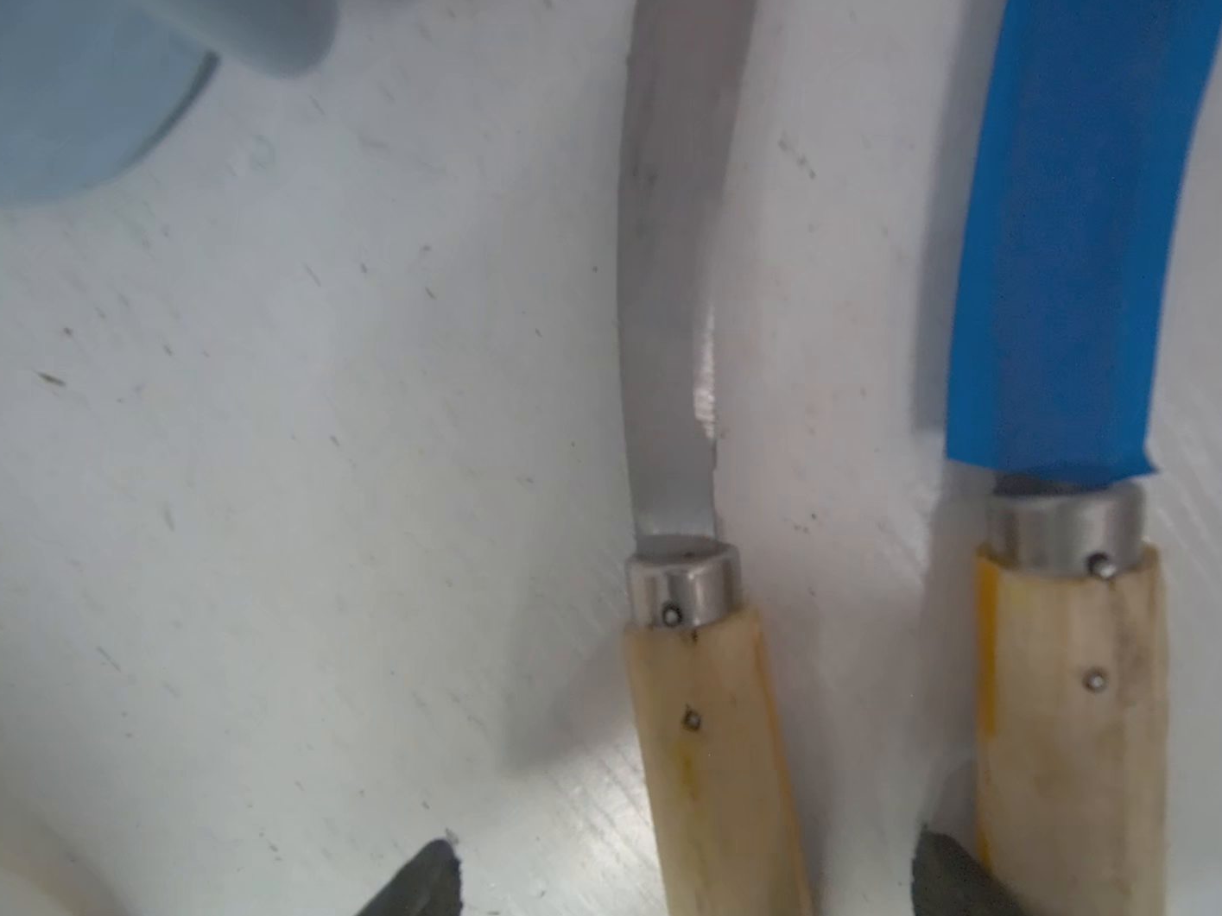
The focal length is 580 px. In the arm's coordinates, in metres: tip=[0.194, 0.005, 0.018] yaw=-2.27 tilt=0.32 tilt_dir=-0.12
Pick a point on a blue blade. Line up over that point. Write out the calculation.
Blue blade: at (1104, 63)
Going straight down, the gripper lands at: (676, 848)
Gap right in the image ≈ 0.046 m
Gap up in the image ≈ 0.104 m
Image right, in the arm's axes = (cos(yaw), sin(yaw)) = (cos(-2.27), sin(-2.27)) = (-0.644, -0.765)
Image up, in the arm's axes = (-sin(yaw), cos(yaw)) = (0.765, -0.644)
Move = gap right × image right + gap up × image up = 0.046 × (-0.644, -0.765) + 0.104 × (0.765, -0.644) = (0.050, -0.102) m
Goal = tip + move = (0.194, 0.005) + (0.050, -0.102) = (0.244, -0.097) m
Distance to move = √(0.050² + (-0.102)²) = 0.114 m
Already lined up (within 0.02 m)? 0.114 ≥ 0.02, so no
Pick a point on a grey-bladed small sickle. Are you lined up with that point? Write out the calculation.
Grey-bladed small sickle: at (689, 48)
Going straight down, the gripper lands at: (676, 848)
Gap right in the image ≈ 0.001 m
Gap up in the image ≈ 0.109 m
Image right, in the arm's axes = (cos(yaw), sin(yaw)) = (cos(-2.27), sin(-2.27)) = (-0.644, -0.765)
Image up, in the arm's axes = (-sin(yaw), cos(yaw)) = (0.765, -0.644)
Move = gap right × image right + gap up × image up = 0.001 × (-0.644, -0.765) + 0.109 × (0.765, -0.644) = (0.083, -0.071) m
Goal = tip + move = (0.194, 0.005) + (0.083, -0.071) = (0.277, -0.066) m
Distance to move = √(0.083² + (-0.071)²) = 0.109 m
Lined up (within 0.02 m)? 0.109 ≥ 0.02, so no
